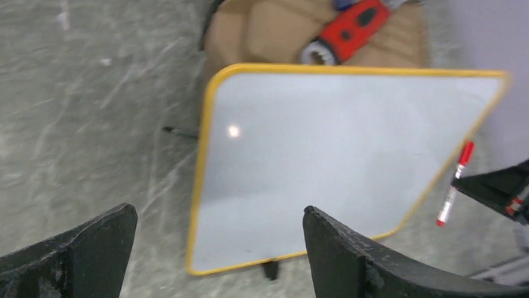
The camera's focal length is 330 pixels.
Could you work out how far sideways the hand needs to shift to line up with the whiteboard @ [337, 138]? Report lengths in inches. 4.4 in right
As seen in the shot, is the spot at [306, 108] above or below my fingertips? above
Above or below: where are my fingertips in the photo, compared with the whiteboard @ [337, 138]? below
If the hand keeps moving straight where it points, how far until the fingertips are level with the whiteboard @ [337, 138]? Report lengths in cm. 15.6 cm
